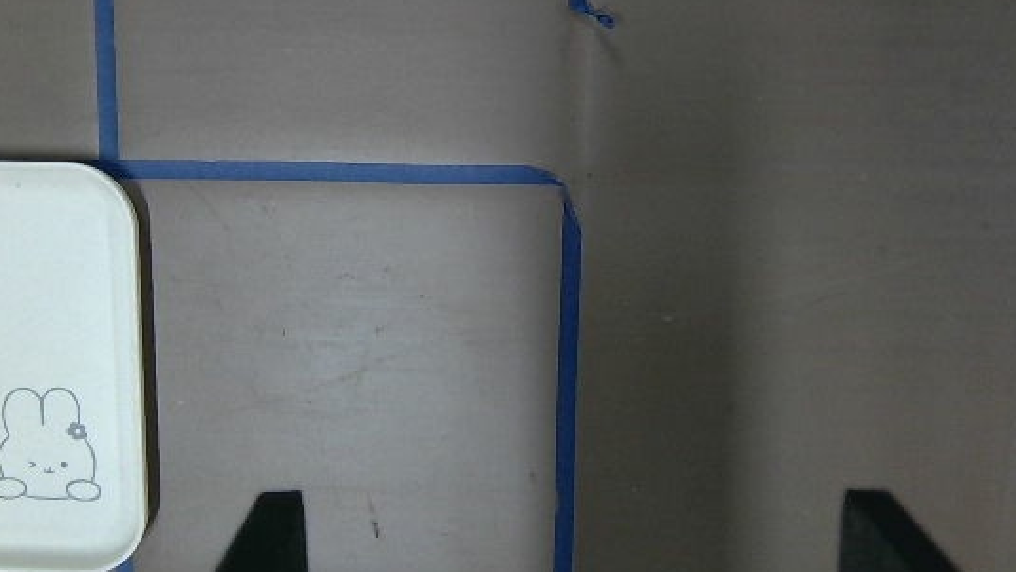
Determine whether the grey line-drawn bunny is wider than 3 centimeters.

Yep

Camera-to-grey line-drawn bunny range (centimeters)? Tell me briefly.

47.7 centimeters.

